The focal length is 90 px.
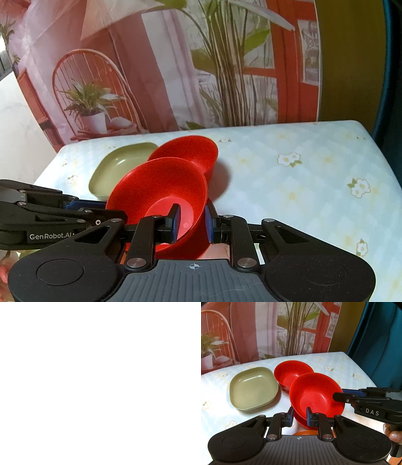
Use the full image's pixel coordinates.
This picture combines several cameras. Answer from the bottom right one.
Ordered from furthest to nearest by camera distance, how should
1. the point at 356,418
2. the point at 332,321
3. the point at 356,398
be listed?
1. the point at 332,321
2. the point at 356,418
3. the point at 356,398

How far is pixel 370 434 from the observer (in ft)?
0.164

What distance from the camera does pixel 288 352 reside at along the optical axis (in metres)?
0.471

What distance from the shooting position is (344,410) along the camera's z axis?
0.867 ft

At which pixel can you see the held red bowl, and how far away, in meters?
(316, 395), 0.220 meters

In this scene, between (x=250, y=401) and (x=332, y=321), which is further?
(x=332, y=321)

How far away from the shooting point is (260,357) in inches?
17.36

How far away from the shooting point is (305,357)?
1.387ft

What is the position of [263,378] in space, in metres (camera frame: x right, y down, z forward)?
(-0.120, -0.028, 0.295)

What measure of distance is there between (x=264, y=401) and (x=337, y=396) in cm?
19.1

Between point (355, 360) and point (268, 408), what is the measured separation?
1.928 feet

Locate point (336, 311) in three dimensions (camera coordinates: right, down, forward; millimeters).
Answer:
(186, -375, 327)

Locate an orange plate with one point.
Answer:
[305,433]

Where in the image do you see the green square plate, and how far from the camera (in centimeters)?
(252, 387), 27.1 centimeters

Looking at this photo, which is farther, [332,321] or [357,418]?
[332,321]

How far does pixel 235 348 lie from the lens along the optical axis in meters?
0.352

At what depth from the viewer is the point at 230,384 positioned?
231 mm

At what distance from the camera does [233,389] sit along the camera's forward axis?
9.30 inches

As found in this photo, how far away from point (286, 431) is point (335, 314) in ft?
1.751

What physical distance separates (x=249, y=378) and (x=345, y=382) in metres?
0.361

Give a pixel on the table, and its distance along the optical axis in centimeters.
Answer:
[345,367], 41.4 centimeters
